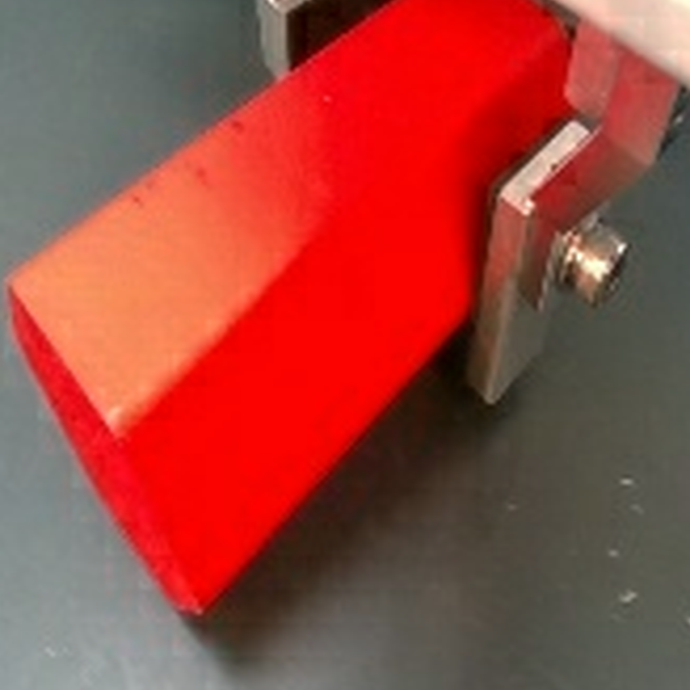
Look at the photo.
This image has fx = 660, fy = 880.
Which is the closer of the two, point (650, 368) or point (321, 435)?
point (321, 435)
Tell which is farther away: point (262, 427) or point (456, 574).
point (456, 574)
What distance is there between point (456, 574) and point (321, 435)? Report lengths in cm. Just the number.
3.5
